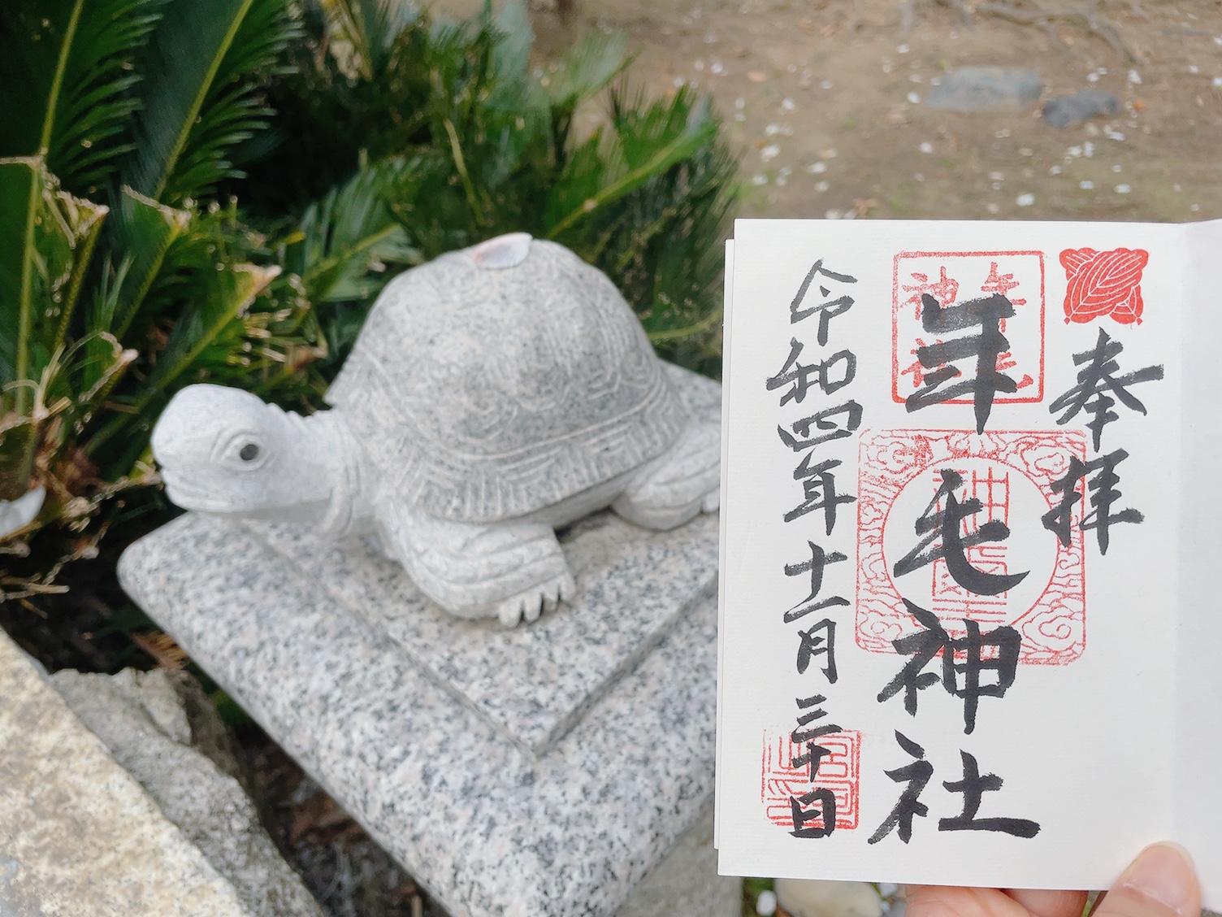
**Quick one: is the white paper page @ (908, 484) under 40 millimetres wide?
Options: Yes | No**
No

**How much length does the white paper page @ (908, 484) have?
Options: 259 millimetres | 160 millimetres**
160 millimetres

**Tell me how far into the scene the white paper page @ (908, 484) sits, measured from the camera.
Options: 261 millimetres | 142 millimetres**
261 millimetres

